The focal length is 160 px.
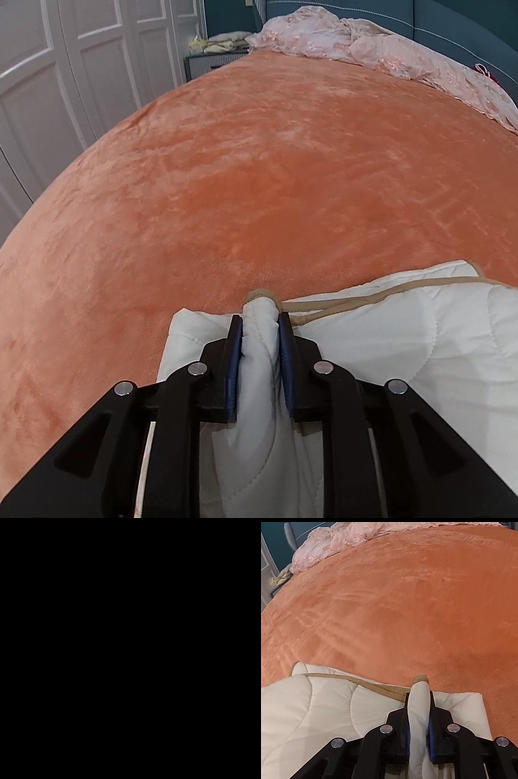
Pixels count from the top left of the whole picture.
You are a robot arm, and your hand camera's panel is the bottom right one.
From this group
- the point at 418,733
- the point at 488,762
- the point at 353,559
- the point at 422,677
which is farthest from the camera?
the point at 353,559

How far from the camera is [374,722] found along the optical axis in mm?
123

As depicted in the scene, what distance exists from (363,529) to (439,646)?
116.0 cm

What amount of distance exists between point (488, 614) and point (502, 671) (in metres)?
0.085

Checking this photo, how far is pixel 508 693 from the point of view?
102 millimetres

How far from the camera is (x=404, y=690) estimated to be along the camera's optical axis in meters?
0.137

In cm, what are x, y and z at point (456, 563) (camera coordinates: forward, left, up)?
(29.3, -13.7, 19.7)

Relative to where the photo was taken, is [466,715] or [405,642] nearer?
[466,715]

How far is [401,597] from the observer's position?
24.5 cm

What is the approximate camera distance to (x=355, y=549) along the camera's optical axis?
2.592 ft

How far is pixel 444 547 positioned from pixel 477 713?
1.602 ft

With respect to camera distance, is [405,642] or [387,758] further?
[405,642]

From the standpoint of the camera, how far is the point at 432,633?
0.174m

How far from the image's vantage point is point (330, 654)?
8.29 inches

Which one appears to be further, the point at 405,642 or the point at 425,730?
the point at 405,642

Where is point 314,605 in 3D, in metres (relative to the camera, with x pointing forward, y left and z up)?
(0.364, 0.196, 0.114)

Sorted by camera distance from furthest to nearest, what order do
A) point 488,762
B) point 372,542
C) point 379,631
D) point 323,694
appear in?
point 372,542 → point 379,631 → point 323,694 → point 488,762

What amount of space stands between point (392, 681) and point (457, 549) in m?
0.439

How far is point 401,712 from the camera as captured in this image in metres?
0.095

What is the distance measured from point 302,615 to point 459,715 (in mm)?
391

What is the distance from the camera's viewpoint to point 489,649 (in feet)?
0.447

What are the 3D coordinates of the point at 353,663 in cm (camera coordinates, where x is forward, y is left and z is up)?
(18.3, 4.2, -1.5)

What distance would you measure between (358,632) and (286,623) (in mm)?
295
